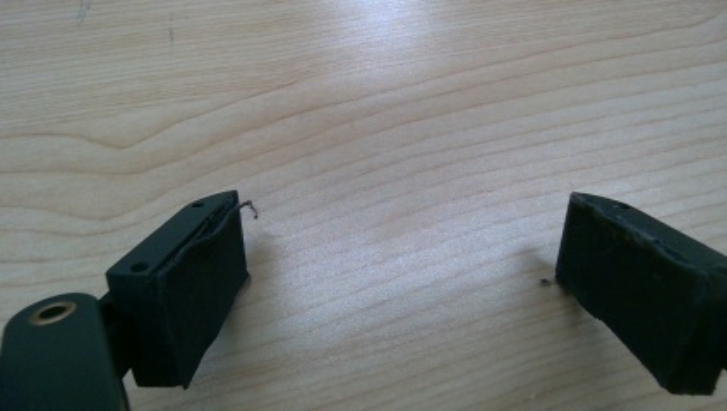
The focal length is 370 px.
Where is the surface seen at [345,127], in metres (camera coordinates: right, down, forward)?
(-0.006, -0.026, 0.122)

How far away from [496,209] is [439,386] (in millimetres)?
51

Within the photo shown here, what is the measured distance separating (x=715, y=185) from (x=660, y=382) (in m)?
0.082

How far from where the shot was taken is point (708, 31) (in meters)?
0.140

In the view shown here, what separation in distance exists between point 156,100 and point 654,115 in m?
0.168

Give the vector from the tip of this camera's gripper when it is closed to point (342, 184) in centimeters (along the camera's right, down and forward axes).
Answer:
(-1.6, -0.9, 0.1)

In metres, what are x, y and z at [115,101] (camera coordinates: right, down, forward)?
(-0.085, -0.036, 0.127)

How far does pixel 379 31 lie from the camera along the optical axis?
0.141 metres

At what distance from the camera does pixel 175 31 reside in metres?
0.142

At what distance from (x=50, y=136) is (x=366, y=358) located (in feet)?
0.406

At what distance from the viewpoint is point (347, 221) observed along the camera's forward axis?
4.23 inches

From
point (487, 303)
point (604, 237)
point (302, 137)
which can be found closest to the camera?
point (604, 237)

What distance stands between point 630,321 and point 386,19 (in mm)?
126

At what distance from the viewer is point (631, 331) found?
6.9 cm

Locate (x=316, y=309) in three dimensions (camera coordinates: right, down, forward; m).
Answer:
(-0.012, 0.027, 0.097)

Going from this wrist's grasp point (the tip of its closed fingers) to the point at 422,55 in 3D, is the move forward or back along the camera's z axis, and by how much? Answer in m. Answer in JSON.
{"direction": "forward", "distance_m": 0.024}

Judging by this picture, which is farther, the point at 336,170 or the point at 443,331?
the point at 336,170

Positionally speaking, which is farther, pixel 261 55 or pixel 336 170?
pixel 261 55

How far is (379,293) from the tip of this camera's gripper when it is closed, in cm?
2.6

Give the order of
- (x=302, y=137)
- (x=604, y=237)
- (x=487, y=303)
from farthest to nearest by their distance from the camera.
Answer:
(x=302, y=137) → (x=487, y=303) → (x=604, y=237)

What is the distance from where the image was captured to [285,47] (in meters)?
0.138

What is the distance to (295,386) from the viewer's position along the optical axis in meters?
0.089

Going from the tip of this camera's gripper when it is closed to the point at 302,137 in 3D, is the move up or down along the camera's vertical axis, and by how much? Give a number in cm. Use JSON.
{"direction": "up", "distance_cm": 2.4}

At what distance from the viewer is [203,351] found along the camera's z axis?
7.2 centimetres

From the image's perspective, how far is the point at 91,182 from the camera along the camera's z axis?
114 millimetres

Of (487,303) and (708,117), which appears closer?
(487,303)
